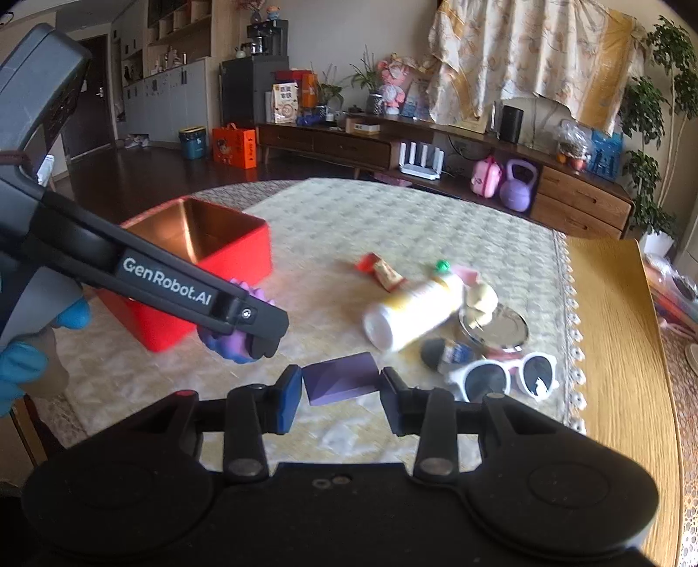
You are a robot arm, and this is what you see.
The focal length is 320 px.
Work out how far the point at (100, 176) is from the camera's viewpoint. I need it in meters. A rough figure will do. Just the number.
2.49
How far is it from the point at (606, 313) over to the point at (145, 264) in meters? A rough figure will do. Just the number.
0.51
Which object has the greater depth, the point at (247, 37) or the point at (606, 313)?
point at (247, 37)
how far away is the point at (194, 343) from the camera in this shot
I need it in meters. A rough figure will do. Just the number.
0.29
What's the distance from my viewpoint to the point at (419, 508) in meters? A rough figure will do. Just the number.
0.05
